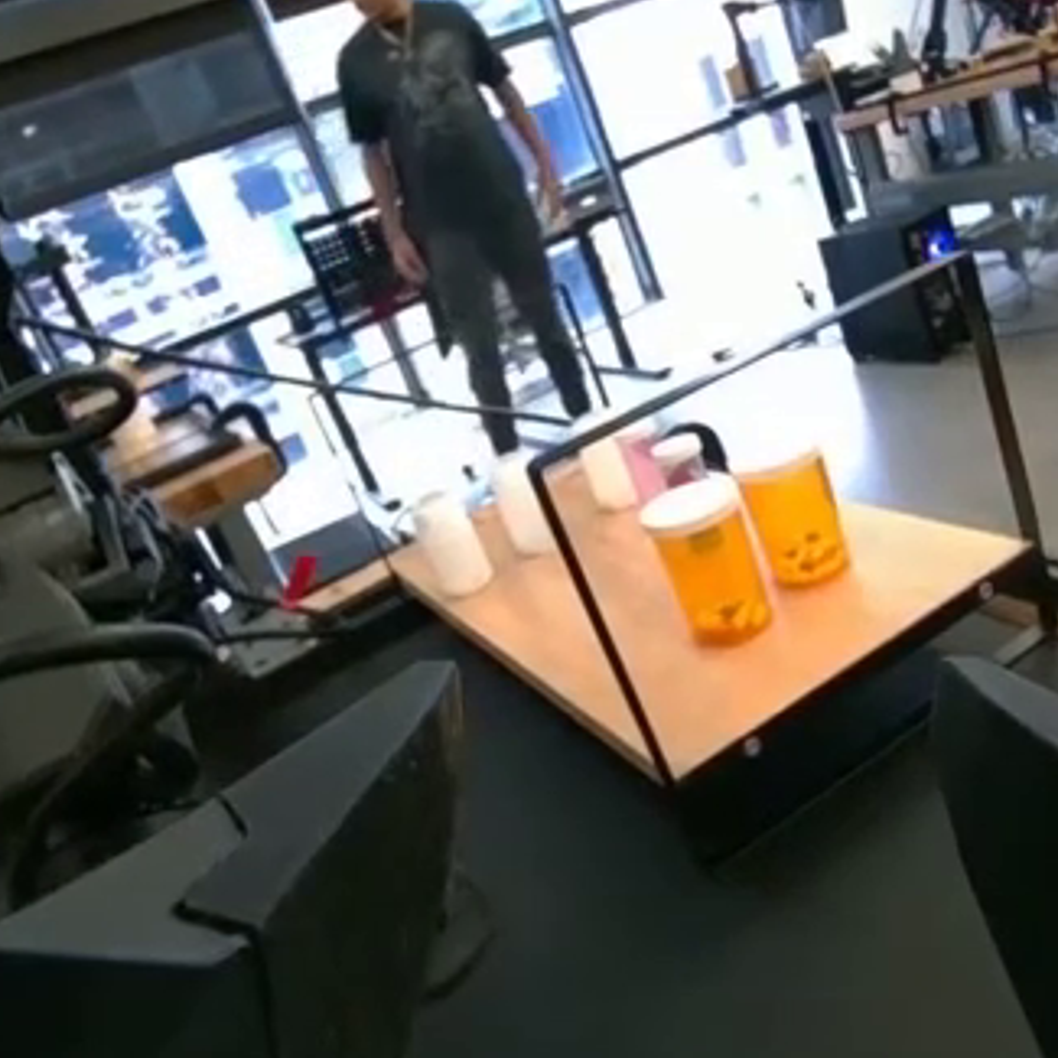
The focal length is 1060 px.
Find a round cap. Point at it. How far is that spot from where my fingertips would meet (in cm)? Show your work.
Where the fingertips would meet: pixel (727, 713), depth ≈ 10.9 cm
Round cap: pixel (698, 506), depth ≈ 47.9 cm
Ahead = object depth - fingertip depth = 47.9 - 10.9 = 37.0 cm
Right of the fingertips ≈ 2.3 cm
Down from the fingertips ≈ -3.1 cm
Straight-line distance = sqrt(ahead^2 + right^2 + down^2) = sqrt(37.0^2 + 2.3^2 + (-3.1)^2) = 37.2 cm
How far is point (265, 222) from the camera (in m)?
3.884
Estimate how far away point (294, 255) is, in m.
3.926
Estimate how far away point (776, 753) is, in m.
0.437
